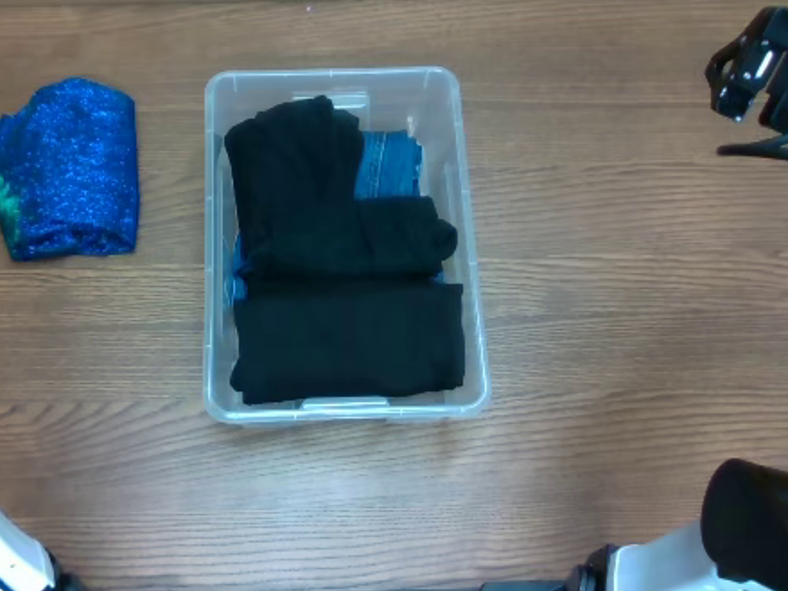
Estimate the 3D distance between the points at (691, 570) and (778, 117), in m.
0.299
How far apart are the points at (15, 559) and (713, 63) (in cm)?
63.5
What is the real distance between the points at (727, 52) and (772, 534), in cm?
31.2
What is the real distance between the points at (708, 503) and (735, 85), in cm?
26.1
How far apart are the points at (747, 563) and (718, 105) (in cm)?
27.4
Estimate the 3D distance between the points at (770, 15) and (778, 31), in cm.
1.1
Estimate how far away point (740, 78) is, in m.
0.503
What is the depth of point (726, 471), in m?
0.495
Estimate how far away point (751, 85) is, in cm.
50.5
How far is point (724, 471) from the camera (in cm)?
49.8
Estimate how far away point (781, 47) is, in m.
0.499
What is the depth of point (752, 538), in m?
0.446
